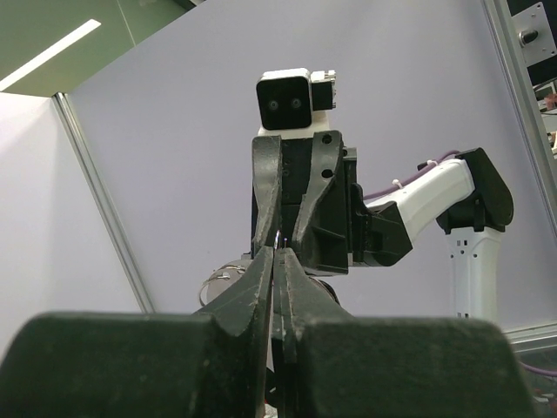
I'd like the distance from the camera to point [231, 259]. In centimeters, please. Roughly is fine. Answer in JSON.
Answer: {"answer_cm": 90}
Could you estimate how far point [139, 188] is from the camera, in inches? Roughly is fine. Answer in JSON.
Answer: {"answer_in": 37}
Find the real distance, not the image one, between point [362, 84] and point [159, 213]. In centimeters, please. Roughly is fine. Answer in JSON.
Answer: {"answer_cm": 62}
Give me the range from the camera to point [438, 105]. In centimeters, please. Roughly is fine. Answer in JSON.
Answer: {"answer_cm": 70}
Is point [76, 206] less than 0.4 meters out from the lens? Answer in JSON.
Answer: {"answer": false}
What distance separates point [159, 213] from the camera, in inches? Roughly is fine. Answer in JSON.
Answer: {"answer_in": 37}
